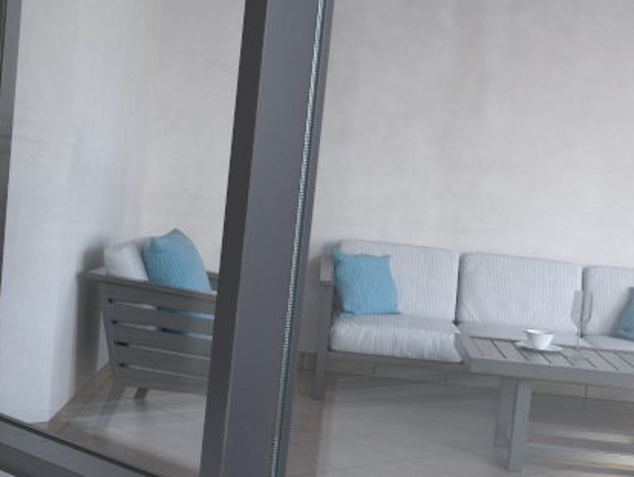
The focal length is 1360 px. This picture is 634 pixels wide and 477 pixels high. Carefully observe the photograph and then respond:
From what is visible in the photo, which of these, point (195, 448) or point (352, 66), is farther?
point (195, 448)

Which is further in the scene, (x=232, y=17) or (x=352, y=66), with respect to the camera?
(x=232, y=17)

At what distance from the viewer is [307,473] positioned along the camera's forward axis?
2492mm

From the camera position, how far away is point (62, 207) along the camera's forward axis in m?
3.07

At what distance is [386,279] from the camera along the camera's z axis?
7.77 ft

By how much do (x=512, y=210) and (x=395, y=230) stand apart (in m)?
0.25

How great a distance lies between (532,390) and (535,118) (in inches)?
17.0

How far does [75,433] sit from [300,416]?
713 millimetres

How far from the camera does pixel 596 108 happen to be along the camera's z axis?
207 cm

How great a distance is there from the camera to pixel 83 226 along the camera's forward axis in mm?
3006

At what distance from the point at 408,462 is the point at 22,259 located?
1.24m

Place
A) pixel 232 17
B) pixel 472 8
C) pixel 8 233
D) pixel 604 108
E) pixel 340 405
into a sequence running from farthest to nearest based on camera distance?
1. pixel 8 233
2. pixel 232 17
3. pixel 340 405
4. pixel 472 8
5. pixel 604 108

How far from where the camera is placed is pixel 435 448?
7.47 ft

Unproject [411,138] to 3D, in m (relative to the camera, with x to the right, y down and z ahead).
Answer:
(0.16, -0.17, 2.34)

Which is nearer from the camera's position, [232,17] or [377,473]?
[377,473]

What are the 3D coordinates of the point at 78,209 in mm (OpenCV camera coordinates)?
(-522, -63, 3021)

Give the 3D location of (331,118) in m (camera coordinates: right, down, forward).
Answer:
(0.03, -0.22, 2.47)

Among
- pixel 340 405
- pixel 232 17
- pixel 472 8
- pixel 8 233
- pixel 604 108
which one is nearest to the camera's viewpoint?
pixel 604 108

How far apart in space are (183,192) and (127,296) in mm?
278

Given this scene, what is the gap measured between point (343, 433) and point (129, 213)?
0.76 metres

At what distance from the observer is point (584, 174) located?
208 cm

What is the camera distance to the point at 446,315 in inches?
89.4

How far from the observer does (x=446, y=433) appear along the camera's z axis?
226cm
